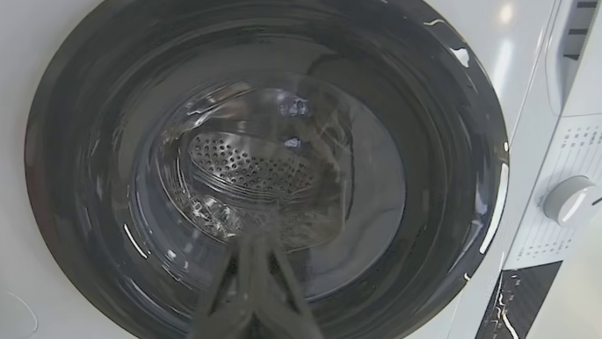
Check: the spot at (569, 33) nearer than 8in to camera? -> No
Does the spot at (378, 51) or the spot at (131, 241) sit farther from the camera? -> spot at (131, 241)
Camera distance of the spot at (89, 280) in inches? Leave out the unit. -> 19.3
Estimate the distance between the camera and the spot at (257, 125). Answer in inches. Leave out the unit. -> 19.6
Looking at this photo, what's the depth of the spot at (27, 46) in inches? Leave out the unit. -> 16.5
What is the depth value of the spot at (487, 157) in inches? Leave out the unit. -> 19.2
